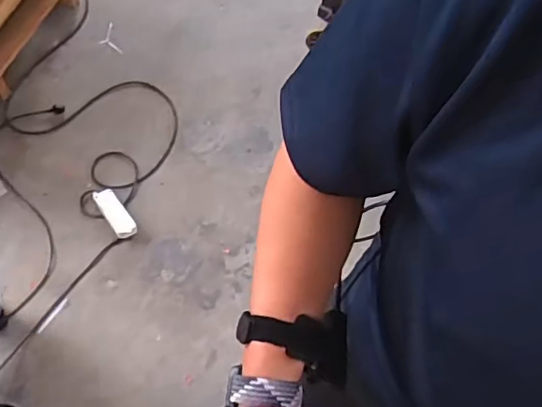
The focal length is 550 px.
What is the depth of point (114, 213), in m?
1.632
